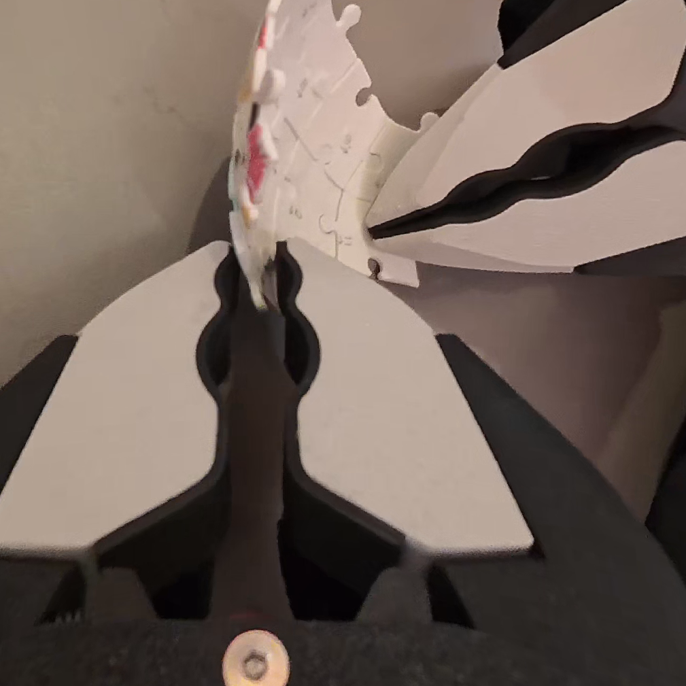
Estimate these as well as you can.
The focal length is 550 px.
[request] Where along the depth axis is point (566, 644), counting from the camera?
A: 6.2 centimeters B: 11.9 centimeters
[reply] A
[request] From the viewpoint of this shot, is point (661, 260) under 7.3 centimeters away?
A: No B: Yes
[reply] A
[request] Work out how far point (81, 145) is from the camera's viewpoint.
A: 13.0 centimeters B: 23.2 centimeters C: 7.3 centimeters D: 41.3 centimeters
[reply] A
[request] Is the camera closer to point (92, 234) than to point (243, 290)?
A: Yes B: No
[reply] A
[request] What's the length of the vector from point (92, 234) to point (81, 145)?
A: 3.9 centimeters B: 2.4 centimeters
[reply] B
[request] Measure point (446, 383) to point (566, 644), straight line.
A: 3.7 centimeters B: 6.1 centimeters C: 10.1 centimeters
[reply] A
